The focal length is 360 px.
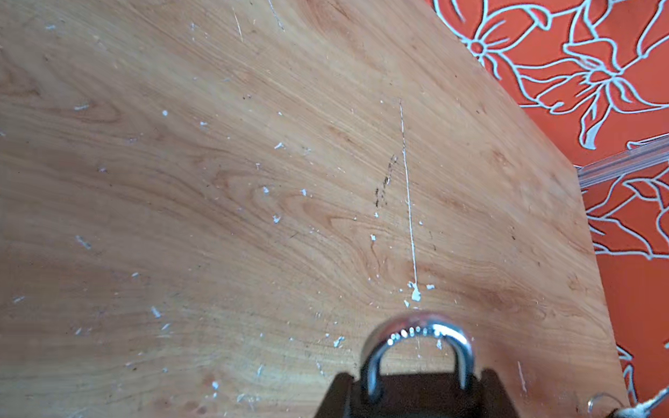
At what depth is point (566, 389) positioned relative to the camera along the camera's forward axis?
406mm

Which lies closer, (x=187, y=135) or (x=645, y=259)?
(x=187, y=135)

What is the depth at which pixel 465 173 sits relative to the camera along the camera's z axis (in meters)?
0.393

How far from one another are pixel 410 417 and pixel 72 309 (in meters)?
0.148

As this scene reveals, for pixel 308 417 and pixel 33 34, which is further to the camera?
pixel 308 417

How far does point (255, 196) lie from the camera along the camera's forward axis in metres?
0.230

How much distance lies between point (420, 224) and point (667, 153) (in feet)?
2.308

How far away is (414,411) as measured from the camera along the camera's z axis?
7.9 centimetres

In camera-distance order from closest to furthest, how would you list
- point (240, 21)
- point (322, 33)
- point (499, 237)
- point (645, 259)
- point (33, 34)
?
point (33, 34) < point (240, 21) < point (322, 33) < point (499, 237) < point (645, 259)

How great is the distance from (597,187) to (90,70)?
0.909 metres

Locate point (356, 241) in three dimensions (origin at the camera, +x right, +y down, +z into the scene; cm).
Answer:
(1.8, 2.1, 26.8)

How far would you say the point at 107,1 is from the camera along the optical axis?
0.687 feet

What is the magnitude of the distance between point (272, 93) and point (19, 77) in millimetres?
120

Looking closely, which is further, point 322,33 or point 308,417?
point 322,33

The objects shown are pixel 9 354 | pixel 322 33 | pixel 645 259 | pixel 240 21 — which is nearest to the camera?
pixel 9 354

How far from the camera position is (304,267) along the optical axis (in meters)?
0.237

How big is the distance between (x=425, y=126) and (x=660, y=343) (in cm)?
63.2

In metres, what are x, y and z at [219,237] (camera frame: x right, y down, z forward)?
(-0.058, 0.013, 0.211)

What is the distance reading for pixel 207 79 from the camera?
0.757 ft

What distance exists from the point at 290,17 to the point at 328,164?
0.114 m

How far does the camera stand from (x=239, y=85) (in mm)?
244

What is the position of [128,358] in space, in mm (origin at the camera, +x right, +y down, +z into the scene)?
(-81, 57, 176)

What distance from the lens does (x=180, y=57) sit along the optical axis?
0.225m
